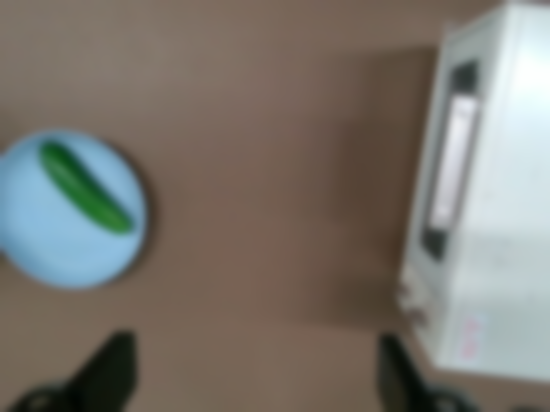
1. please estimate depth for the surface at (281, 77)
0.562 m.
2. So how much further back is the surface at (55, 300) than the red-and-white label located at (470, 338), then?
0.242 m.
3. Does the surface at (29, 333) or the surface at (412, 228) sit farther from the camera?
The surface at (29, 333).
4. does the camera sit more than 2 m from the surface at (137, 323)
No.
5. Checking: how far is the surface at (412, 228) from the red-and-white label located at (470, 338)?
0.195 m.
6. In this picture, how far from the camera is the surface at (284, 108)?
0.571 m.
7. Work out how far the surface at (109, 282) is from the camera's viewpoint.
0.636 m.
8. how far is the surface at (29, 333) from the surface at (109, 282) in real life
0.159 m.
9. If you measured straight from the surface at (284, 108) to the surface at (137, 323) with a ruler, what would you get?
0.398 m.
